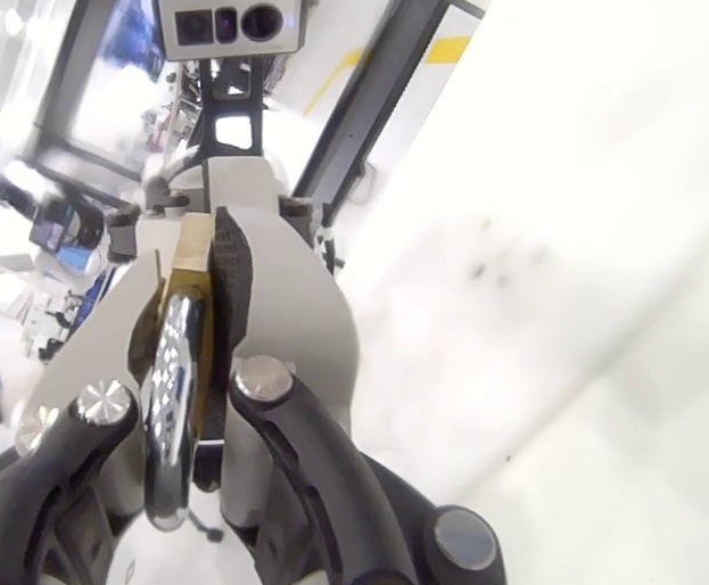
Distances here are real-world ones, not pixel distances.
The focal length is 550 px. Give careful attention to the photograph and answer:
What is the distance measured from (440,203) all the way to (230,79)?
238 millimetres

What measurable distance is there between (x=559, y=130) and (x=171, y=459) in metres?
0.341

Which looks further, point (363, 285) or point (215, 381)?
point (363, 285)

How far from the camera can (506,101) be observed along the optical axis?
0.427 m

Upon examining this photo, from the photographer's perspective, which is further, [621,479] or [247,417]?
[621,479]

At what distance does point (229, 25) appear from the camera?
22.2 cm

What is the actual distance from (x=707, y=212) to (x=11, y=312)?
235.73 inches

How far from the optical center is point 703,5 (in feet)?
1.002

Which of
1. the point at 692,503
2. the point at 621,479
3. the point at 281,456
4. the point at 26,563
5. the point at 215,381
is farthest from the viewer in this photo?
the point at 621,479

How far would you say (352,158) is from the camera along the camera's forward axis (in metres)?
1.237

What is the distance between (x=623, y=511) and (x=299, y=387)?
209mm

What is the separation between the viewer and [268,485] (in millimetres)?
88

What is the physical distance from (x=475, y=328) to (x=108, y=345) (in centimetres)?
29.5

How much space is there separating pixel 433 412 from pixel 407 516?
0.970 feet

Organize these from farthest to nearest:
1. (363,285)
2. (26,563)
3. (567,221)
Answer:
(363,285), (567,221), (26,563)

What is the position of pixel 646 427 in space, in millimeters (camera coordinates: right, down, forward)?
(117, 54, 260)

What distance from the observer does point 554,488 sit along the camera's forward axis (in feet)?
0.933

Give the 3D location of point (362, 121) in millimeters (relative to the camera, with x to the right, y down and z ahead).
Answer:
(21, -386, 1257)

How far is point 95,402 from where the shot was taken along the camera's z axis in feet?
0.273

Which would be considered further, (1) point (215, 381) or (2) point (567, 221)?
(2) point (567, 221)

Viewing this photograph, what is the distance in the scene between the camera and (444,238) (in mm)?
434

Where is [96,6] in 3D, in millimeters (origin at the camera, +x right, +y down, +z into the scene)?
(-498, -574, 971)

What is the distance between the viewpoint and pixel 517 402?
1.051 feet
